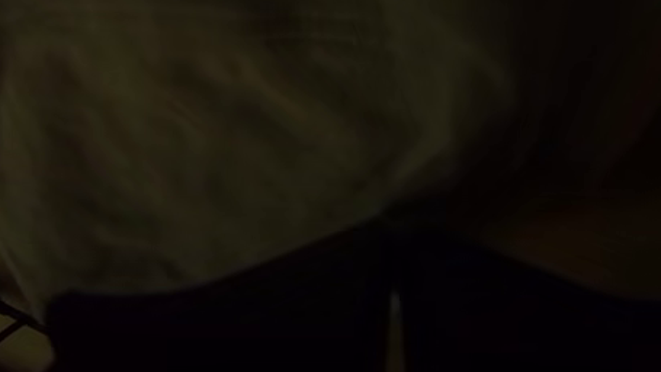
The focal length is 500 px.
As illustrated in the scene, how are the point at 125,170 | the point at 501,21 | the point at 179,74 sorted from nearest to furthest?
the point at 501,21, the point at 179,74, the point at 125,170

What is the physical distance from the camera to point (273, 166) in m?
0.10

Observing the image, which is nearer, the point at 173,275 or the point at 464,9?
the point at 464,9

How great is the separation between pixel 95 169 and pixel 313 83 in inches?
2.54

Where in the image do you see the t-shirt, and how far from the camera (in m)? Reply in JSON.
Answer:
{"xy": [183, 87], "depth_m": 0.089}

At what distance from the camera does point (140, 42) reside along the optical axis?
0.279 feet

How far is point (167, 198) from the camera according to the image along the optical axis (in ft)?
0.36

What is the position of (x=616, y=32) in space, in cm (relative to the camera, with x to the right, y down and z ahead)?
(4.6, -2.3, 6.8)

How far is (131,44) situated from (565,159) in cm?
8.9

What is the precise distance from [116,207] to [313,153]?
60mm

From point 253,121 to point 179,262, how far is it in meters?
0.05

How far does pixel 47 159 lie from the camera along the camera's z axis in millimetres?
113

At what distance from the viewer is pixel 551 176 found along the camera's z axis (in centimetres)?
9.9

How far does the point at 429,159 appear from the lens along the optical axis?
8.4 centimetres

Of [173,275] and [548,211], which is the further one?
[173,275]

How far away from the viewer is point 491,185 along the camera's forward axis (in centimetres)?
9.6

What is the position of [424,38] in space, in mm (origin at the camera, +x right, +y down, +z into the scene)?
(14, -22, 70)

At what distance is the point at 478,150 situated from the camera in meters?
0.08
